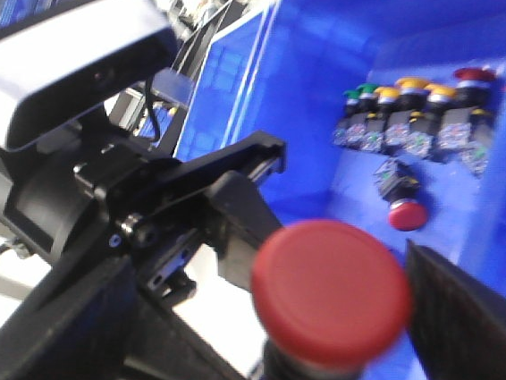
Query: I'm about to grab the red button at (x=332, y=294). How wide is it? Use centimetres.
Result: 3.7 cm
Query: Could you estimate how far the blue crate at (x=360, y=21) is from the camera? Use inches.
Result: 21.9 in
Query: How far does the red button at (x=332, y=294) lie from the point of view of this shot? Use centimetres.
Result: 10.3 cm
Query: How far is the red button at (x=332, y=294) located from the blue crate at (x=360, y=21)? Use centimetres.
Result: 51.1 cm
